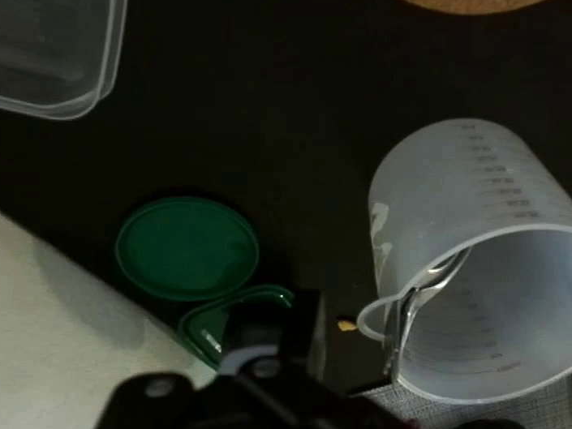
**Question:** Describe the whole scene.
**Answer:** A dark surface holds a translucent measuring jug lying on its side, with a metal object at its rim. Green oval and rounded pieces sit near the middle left, and part of a clear plastic container shows in the upper left corner. A dark gripper reaches in from the bottom, and a pale area fills the lower left.

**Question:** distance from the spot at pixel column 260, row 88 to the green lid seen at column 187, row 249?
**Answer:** around 12.2 cm

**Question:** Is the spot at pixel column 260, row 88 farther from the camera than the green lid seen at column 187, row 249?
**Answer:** no

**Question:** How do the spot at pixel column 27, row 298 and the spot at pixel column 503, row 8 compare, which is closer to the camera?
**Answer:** the spot at pixel column 503, row 8

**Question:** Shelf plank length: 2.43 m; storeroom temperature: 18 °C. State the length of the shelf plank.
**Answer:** The shelf plank is 2.43 m long.

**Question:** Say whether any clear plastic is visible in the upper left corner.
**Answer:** Yes, part of a clear plastic container is visible there.

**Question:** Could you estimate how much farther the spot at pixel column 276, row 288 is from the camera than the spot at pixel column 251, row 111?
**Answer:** around 8.7 cm

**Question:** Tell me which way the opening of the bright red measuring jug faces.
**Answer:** The jug is translucent white, not red.

